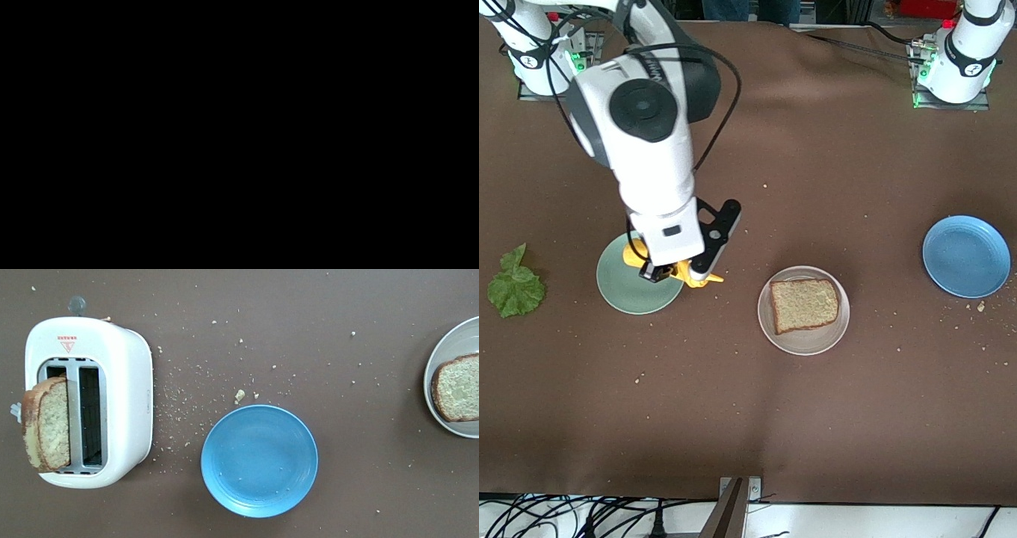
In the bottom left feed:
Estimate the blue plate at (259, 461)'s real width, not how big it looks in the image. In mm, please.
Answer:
199mm
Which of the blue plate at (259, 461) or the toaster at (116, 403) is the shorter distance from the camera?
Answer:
The toaster
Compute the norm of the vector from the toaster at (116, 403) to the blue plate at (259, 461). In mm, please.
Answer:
275mm
